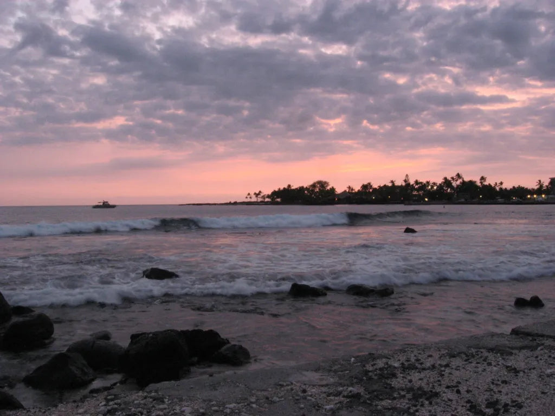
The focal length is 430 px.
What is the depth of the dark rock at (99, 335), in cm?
658.6
